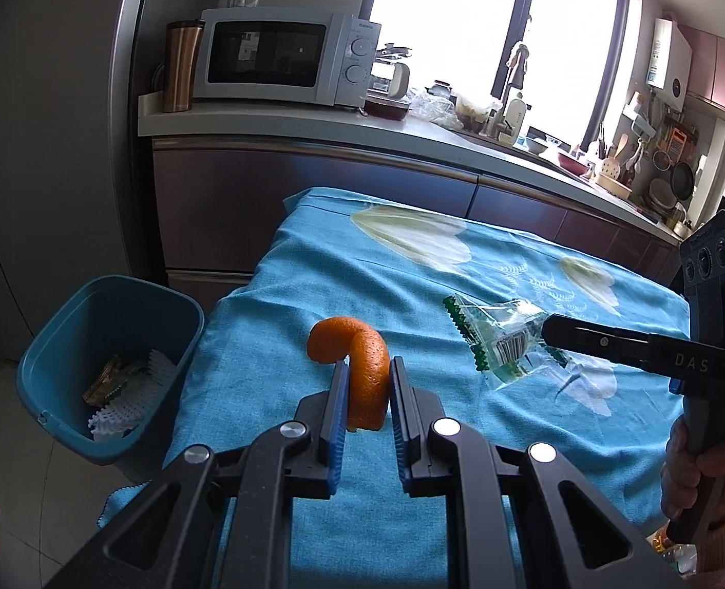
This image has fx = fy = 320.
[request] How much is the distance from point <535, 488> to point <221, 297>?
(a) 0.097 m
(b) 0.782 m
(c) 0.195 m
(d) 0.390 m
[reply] (b) 0.782 m
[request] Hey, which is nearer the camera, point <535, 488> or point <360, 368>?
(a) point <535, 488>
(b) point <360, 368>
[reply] (a) point <535, 488>
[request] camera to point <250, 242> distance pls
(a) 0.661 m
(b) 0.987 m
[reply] (a) 0.661 m
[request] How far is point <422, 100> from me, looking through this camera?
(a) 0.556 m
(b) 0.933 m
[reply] (b) 0.933 m
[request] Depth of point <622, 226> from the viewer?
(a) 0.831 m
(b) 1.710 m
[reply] (a) 0.831 m
